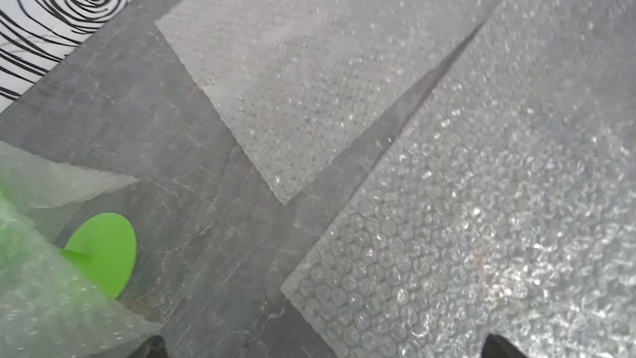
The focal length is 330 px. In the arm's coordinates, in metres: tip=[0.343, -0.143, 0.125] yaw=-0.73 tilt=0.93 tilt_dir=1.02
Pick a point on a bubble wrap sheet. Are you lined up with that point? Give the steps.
Bubble wrap sheet: at (342, 5)
Going straight down, the gripper lands at: (370, 333)
Gap right in the image ≈ -0.008 m
Gap up in the image ≈ 0.244 m
Image right, in the arm's axes = (cos(yaw), sin(yaw)) = (cos(-0.73), sin(-0.73)) = (0.745, -0.667)
Image up, in the arm's axes = (-sin(yaw), cos(yaw)) = (0.667, 0.745)
Move = gap right * image right + gap up * image up = -0.008 * (0.745, -0.667) + 0.244 * (0.667, 0.745) = (0.157, 0.187) m
Goal = tip + move = (0.343, -0.143) + (0.157, 0.187) = (0.500, 0.044) m
Length of the move = sqrt(0.157^2 + 0.187^2) = 0.244 m
Lined up (within 0.02 m)? 0.244 >= 0.02, so no
